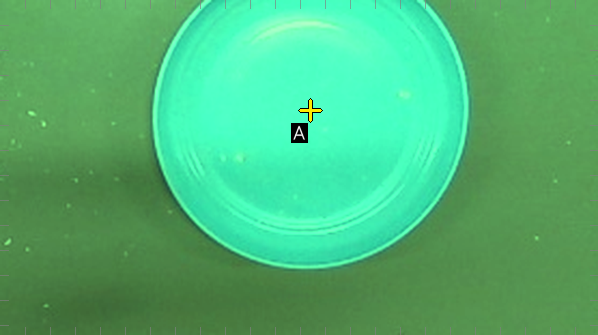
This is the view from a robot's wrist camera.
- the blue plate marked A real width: 199 millimeters
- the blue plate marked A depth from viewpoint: 542 millimeters
